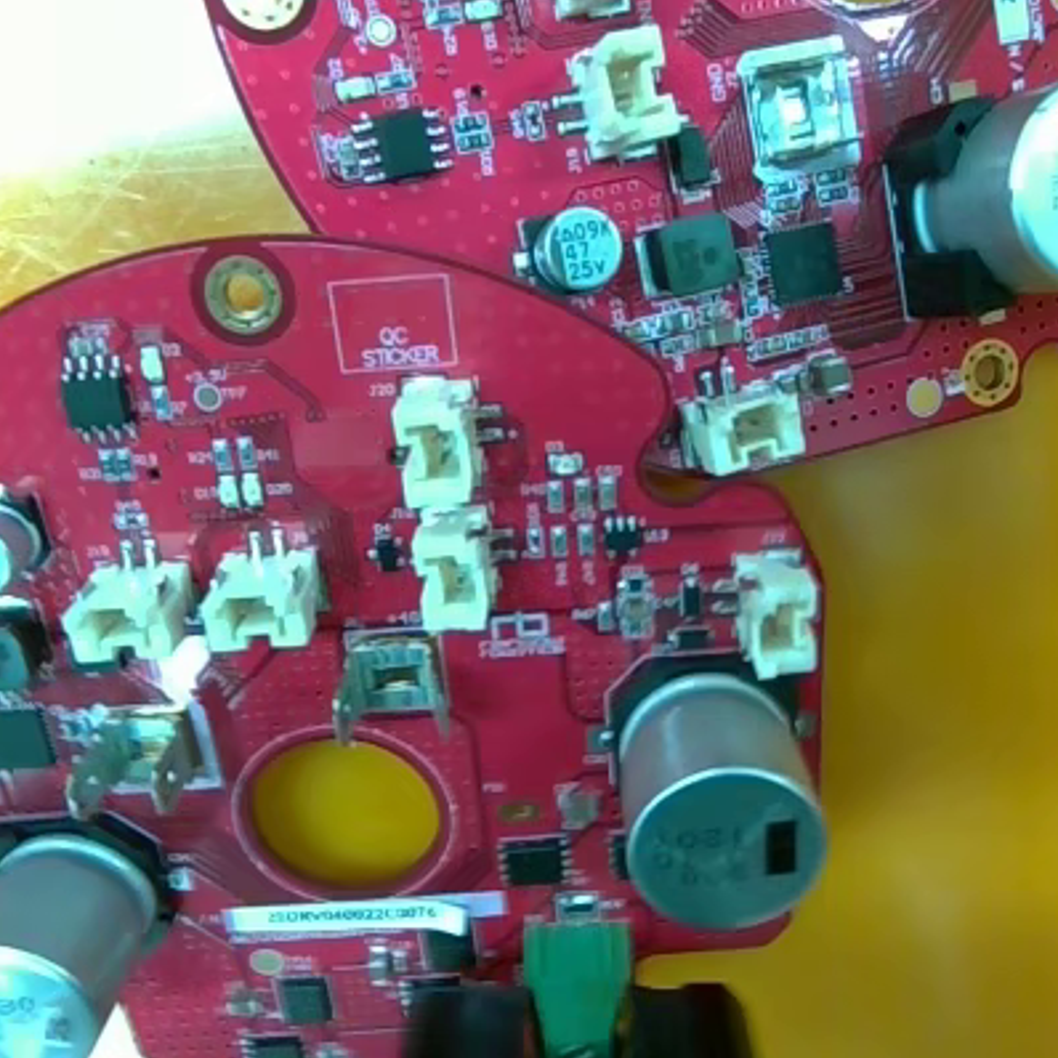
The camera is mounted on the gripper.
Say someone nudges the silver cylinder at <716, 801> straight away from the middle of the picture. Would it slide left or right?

right

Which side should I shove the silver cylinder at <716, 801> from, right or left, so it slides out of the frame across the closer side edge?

left

